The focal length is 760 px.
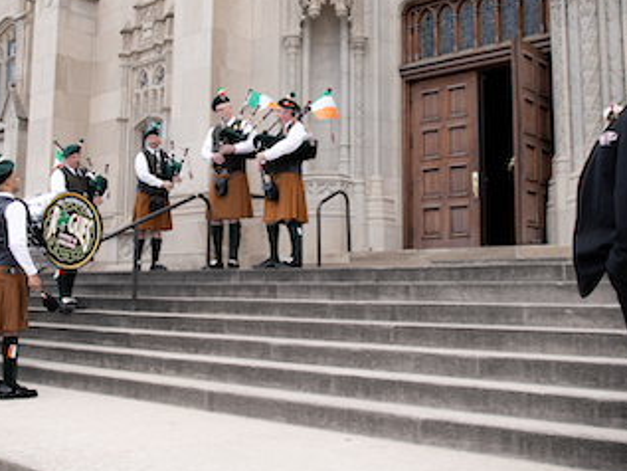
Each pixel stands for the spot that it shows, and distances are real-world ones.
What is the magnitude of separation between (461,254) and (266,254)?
13.9 ft

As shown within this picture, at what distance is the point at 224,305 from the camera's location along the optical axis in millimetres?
7708

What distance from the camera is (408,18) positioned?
13.1 metres

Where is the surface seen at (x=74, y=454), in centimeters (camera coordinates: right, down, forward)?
(-130, 119, 412)

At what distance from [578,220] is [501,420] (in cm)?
148

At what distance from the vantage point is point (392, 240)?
12.7 meters

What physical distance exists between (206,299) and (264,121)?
5862 millimetres

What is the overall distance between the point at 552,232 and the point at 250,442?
671 cm

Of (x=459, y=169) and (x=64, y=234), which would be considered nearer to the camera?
(x=64, y=234)

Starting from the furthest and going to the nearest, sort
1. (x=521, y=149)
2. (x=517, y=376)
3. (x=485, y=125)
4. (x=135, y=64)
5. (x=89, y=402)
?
(x=135, y=64), (x=485, y=125), (x=521, y=149), (x=89, y=402), (x=517, y=376)

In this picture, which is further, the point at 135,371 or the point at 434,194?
the point at 434,194

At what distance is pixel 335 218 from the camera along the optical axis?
12350 mm

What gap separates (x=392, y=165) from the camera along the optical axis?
1283 centimetres

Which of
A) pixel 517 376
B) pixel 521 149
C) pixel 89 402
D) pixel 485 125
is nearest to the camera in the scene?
pixel 517 376

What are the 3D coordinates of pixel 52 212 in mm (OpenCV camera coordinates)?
(-2371, -206, 6753)

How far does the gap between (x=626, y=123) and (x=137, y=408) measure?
3907 millimetres

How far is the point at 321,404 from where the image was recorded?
4.94 meters

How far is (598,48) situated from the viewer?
32.2 ft

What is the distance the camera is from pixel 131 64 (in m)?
15.5

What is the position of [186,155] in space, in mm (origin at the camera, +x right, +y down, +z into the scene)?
(-2162, -1369, 12806)

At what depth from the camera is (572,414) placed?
14.3 ft

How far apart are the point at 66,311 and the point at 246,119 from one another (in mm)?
5981

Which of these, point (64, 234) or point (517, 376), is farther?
point (64, 234)
